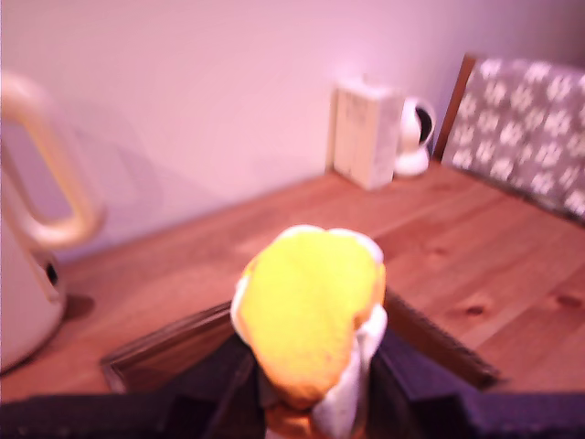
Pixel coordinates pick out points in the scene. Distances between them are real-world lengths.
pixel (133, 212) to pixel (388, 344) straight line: 46.8 cm
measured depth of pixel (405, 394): 7.6 cm
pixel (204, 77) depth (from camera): 46.5 cm
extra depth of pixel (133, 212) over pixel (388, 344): 41.1 cm
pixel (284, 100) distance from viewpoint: 54.5 cm
